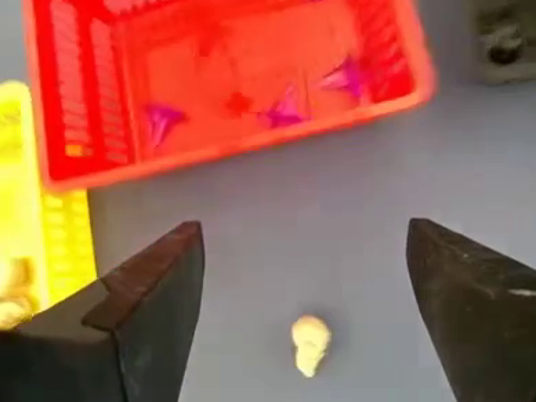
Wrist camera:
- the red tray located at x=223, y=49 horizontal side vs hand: left
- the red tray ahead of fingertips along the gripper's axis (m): 0.147
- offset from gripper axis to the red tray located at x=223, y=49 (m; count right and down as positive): (-0.031, -0.035)
